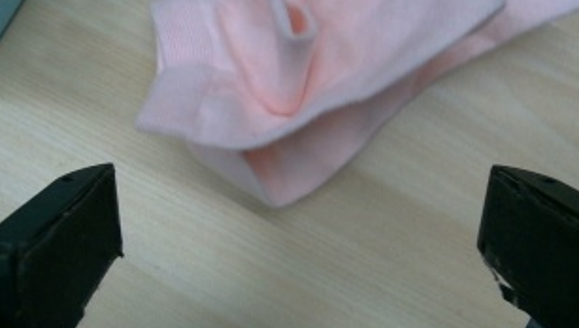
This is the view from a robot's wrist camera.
Input: Under 4 in from the camera, the point at (4, 234)?
[A] No
[B] Yes
Output: [B] Yes
Input: What's the straight distance from the point at (148, 206) over to the pink sock at (334, 53)?
[A] 1.9 in
[B] 8.1 in
[C] 3.9 in
[D] 0.9 in
Output: [C] 3.9 in
Input: Tell me how far into the scene the pink sock at (334, 53) sits, measured from the camera.
[A] 9.9 in
[B] 6.6 in
Output: [B] 6.6 in
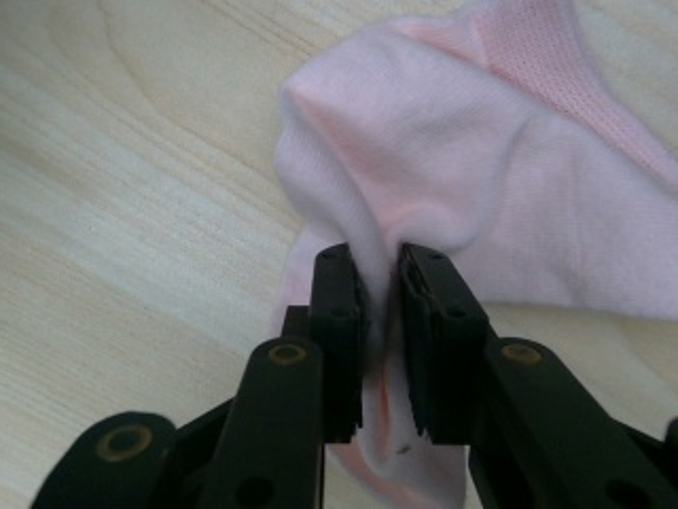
Input: Under 2 in from the camera, the pink sock at (524, 202)?
[A] Yes
[B] No
Output: [B] No
Input: What's the straight distance from the pink sock at (524, 202) over to the point at (426, 253)?
Output: 0.9 in
Input: Tell me how far into the scene the point at (28, 49) sits, measured from the camera.
[A] 6.9 in
[B] 4.6 in
Output: [B] 4.6 in
